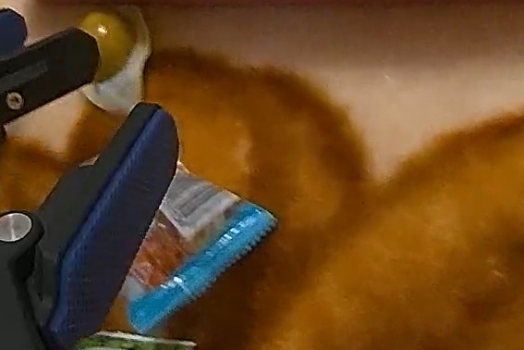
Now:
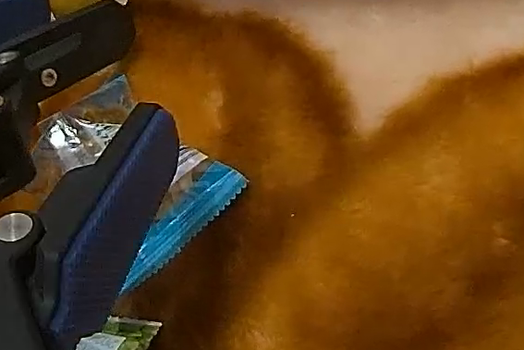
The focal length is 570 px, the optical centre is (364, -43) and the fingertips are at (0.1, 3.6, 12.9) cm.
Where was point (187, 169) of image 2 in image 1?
[221, 209]
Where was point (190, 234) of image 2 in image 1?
[225, 266]
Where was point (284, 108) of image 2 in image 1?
[305, 156]
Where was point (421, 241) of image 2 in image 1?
[426, 272]
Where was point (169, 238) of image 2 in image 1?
[205, 269]
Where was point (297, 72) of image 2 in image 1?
[317, 124]
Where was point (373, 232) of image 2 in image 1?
[384, 265]
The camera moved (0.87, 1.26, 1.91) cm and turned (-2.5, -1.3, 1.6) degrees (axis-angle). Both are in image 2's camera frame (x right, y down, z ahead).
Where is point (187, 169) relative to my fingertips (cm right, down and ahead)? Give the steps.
Match in image 1: (221, 209)
Lens distortion: noticeable, but triangulation still works here
Corrected for the turn = (221, 209) rotated by (2.5, 1.3, -1.6) degrees = (244, 182)
Parallax in x = 244 - 187 = 57 px
Pixels from centre = 244 - 364 = -120 px
Depth = (focal length * move right - pixels from centre * move ahead) / parallax = (570 * 0.87 - (-120) * 1.91) / 57 = (495.9 - (-229.2)) / 57 = 725.1 / 57 = 12.7 cm
Right of the camera ≈ -4.3 cm
Down from the camera ≈ 5.1 cm
Offset = (right, down, depth) - fingertips = (-4.3, 5.1, 12.7) - (0.1, 3.6, 12.9) = (-4.4, 1.5, -0.2) cm
If I closed now, would that point be between the fingertips? maybe
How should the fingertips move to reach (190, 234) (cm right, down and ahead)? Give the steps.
Match in image 1: (225, 266)
Lens distortion: noticeable, but triangulation still works here
Corrected for the turn = (225, 266) rotated by (2.5, 1.3, -1.6) degrees = (250, 237)
Parallax in x = 250 - 190 = 60 px
Pixels from centre = 250 - 364 = -114 px
Depth = (focal length * move right - pixels from centre * move ahead) / parallax = (570 * 0.87 - (-114) * 1.91) / 60 = (495.9 - (-217.74)) / 60 = 713.64 / 60 = 11.9 cm
Right of the camera ≈ -4.1 cm
Down from the camera ≈ 6.5 cm
Offset = (right, down, depth) - fingertips = (-4.1, 6.5, 11.9) - (0.1, 3.6, 12.9) = (-4.2, 2.9, -1.0) cm
If I closed now, would that point be between the fingertips? no
